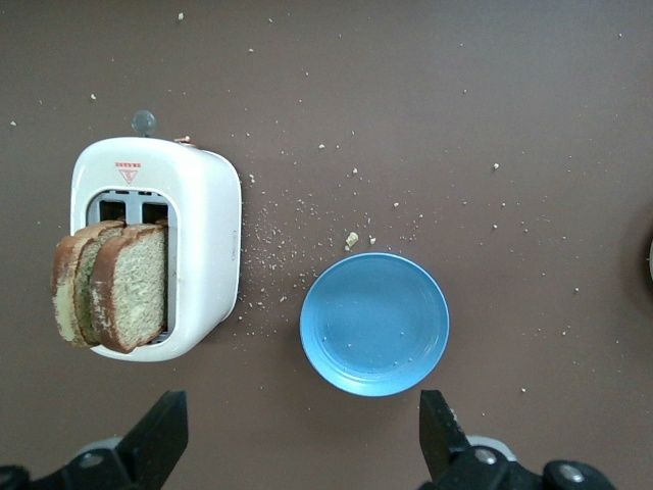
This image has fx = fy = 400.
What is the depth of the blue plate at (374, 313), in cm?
53.0
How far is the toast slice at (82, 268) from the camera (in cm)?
33.6
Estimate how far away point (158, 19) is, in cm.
50.0
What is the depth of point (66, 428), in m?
0.574
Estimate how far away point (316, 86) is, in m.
0.508
